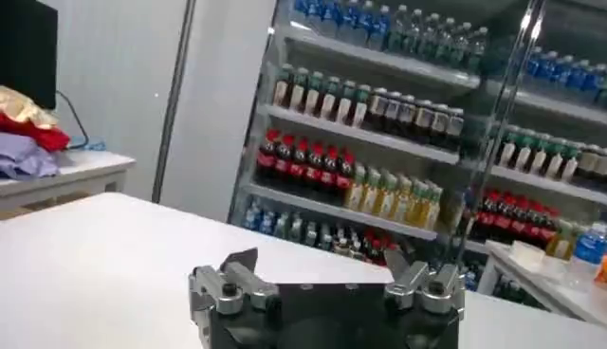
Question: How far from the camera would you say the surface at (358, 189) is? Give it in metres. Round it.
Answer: 1.41 m.

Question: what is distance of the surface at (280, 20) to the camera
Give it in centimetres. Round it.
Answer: 129 cm.

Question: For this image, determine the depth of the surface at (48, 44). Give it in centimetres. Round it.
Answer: 103 cm.

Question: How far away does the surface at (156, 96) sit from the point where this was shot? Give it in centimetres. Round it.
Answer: 197 cm.

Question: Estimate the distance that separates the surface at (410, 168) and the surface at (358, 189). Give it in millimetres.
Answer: 452 mm.

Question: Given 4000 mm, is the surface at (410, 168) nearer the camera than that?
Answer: Yes.

